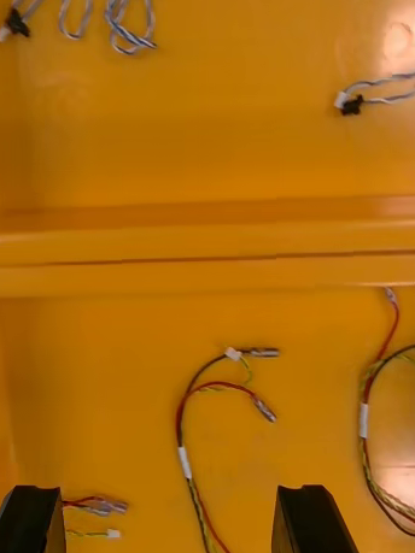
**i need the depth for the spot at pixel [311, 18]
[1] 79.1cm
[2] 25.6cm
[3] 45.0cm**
2

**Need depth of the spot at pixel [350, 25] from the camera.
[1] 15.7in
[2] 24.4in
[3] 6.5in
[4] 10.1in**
4

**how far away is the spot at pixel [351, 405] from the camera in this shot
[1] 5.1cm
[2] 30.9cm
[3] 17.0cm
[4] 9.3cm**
2

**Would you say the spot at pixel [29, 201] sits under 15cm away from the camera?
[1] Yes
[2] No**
2

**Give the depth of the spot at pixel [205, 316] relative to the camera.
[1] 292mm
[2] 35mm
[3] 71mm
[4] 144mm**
1

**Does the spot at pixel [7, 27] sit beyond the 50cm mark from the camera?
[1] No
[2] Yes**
1

